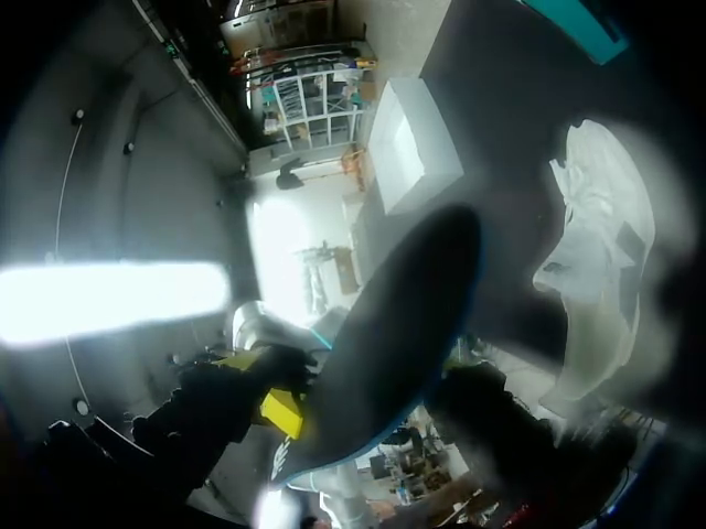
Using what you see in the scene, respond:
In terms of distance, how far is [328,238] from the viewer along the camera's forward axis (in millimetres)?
4708

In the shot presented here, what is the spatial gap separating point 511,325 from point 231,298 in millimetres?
4796

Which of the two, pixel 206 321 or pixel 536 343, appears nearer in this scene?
pixel 536 343

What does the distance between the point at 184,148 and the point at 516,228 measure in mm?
4182

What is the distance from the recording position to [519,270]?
0.33m

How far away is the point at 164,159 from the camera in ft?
7.55

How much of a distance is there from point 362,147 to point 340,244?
2.09 meters

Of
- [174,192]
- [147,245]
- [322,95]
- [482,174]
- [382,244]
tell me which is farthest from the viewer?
[322,95]

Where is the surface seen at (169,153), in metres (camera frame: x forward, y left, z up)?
(2.377, 2.588, 1.672)

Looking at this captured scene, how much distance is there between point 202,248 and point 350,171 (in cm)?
342.2

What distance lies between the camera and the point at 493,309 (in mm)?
428

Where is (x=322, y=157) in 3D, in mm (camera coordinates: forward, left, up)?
(4775, 519, 2465)

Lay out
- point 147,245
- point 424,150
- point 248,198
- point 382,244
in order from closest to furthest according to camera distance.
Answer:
point 424,150
point 382,244
point 147,245
point 248,198

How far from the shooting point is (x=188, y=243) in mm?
3062

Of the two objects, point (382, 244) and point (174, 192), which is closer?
point (382, 244)

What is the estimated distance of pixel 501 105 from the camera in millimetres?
245

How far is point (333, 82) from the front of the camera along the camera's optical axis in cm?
286.8

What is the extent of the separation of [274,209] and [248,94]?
2670 millimetres

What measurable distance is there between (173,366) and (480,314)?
3.49m

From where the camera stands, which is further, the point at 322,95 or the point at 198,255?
the point at 198,255

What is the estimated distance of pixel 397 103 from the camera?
429 mm

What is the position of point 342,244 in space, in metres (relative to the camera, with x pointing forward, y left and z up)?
(4.704, 0.070, 0.475)

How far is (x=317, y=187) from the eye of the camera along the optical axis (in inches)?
188.44
